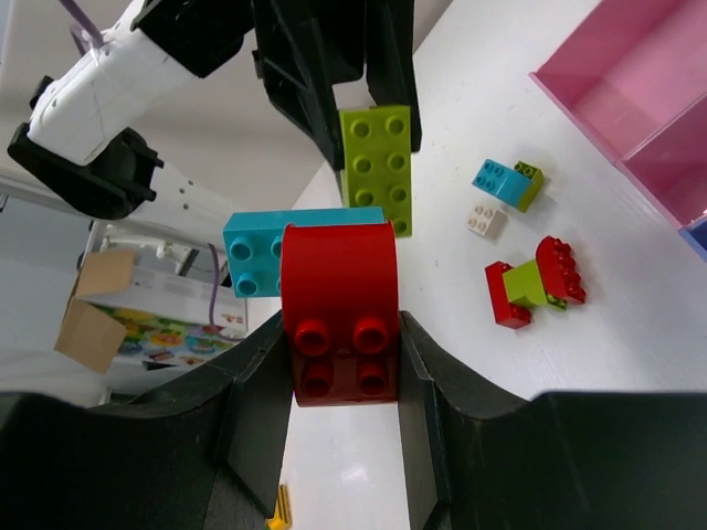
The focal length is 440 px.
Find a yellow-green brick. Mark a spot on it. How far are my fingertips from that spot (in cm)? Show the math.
Where the fingertips would meet: at (346, 317), depth ≈ 14.9 cm
Yellow-green brick: at (377, 179), depth ≈ 20.0 cm
Forward = object depth − fingertip depth = 20.0 − 14.9 = 5.1 cm
Right of the fingertips ≈ 1.2 cm
Down from the fingertips ≈ -5.7 cm
Distance = √(forward² + right² + down²) = √(5.1² + 1.2² + (-5.7)²) = 7.7 cm
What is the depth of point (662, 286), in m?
0.343
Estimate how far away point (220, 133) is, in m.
0.808
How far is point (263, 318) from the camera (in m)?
0.946
